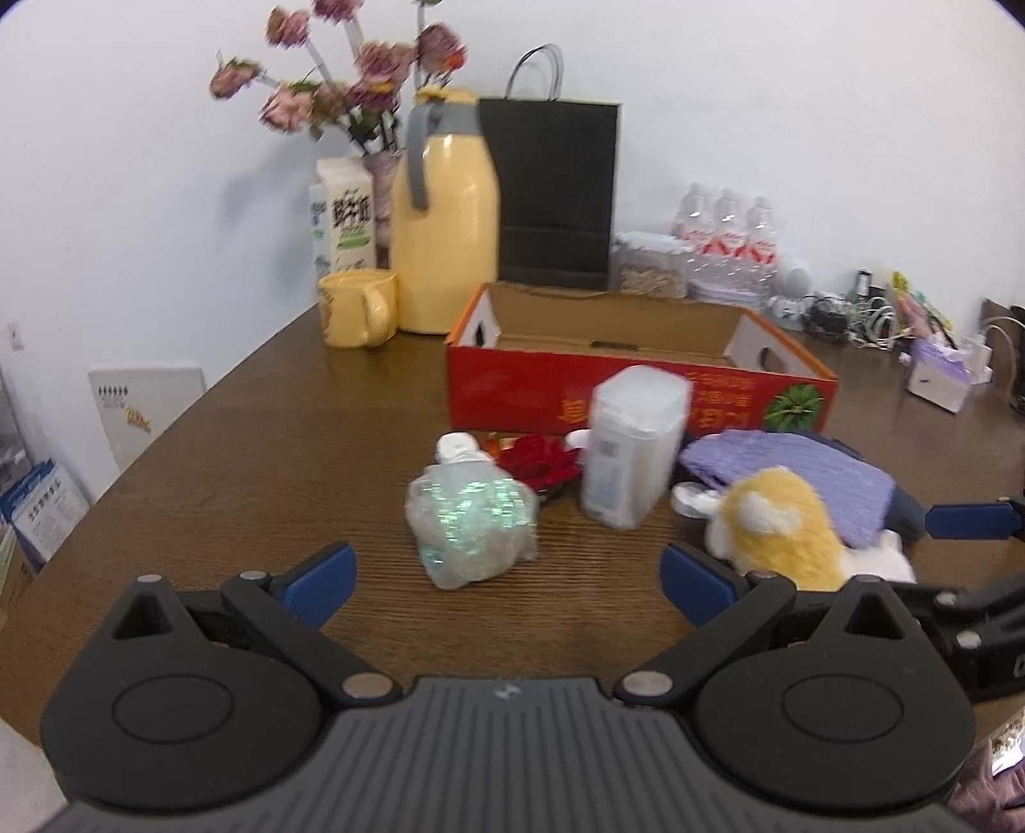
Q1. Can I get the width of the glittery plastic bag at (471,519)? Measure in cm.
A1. 6.2 cm

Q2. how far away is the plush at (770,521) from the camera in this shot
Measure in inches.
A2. 7.6 in

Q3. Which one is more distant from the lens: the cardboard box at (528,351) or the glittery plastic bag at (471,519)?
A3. the cardboard box

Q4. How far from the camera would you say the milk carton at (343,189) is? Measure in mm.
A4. 572 mm

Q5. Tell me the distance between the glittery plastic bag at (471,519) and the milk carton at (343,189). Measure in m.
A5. 0.553 m

